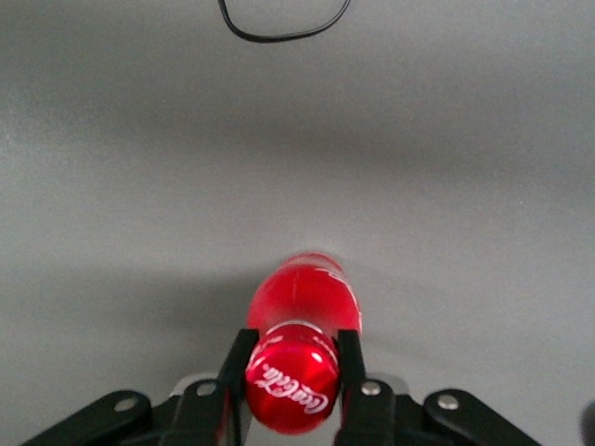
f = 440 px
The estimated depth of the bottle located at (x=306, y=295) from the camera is 16 cm.
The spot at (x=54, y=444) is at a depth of 9 cm.
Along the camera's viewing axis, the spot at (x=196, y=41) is 30 cm out.
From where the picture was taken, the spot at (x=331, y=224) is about 30 cm away.
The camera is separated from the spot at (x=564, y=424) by 30 cm.
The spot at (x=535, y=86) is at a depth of 30 cm.
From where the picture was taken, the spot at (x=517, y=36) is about 30 cm away.
